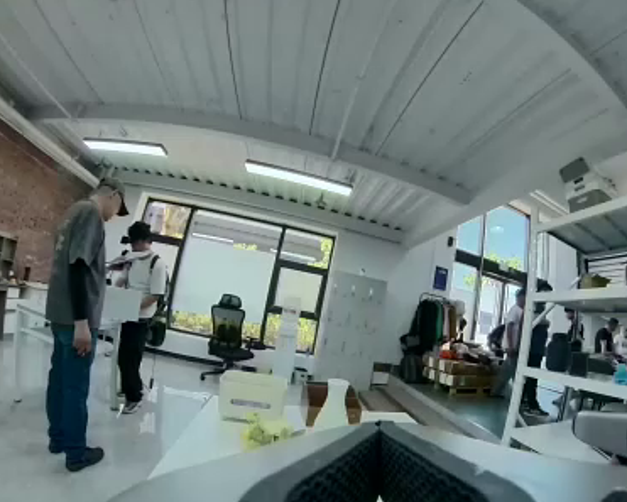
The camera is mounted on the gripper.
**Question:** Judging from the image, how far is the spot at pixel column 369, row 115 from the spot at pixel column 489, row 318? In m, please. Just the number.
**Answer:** 4.68

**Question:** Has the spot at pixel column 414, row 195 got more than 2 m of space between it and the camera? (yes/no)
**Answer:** yes

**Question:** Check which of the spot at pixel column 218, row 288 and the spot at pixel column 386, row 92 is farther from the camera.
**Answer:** spot at pixel column 218, row 288

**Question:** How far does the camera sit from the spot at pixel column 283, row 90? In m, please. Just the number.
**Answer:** 2.11

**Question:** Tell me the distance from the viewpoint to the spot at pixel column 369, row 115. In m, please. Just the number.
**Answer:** 2.14

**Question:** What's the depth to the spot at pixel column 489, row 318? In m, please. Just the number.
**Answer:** 4.39

